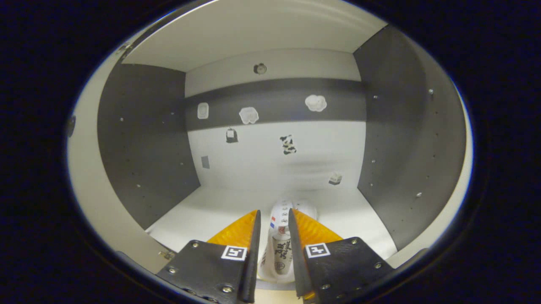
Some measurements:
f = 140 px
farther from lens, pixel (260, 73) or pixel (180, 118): pixel (180, 118)
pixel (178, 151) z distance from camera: 34.1 cm
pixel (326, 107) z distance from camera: 29.2 cm
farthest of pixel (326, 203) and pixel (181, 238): pixel (326, 203)
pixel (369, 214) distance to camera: 21.5 cm
